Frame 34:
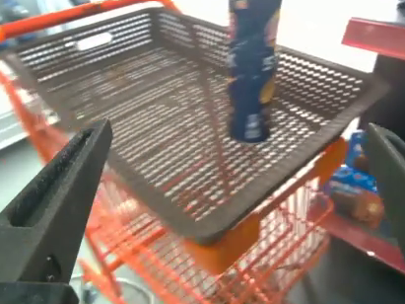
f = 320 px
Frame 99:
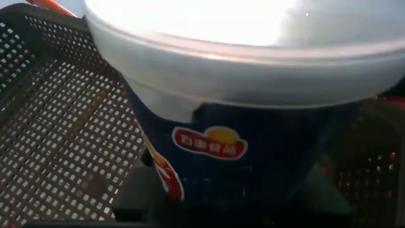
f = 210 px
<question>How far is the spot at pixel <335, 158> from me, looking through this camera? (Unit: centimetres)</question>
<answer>22.1</answer>
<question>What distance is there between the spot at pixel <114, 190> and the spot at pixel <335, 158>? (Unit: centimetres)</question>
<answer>25.0</answer>
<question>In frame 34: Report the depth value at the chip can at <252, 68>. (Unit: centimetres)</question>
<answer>35.8</answer>
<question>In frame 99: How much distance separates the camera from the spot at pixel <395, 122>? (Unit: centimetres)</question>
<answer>16.7</answer>
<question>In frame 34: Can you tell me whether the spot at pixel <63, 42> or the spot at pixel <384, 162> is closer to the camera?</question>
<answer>spot at pixel <384, 162></answer>
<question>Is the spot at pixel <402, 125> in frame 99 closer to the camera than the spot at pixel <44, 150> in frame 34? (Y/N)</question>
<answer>Y.</answer>
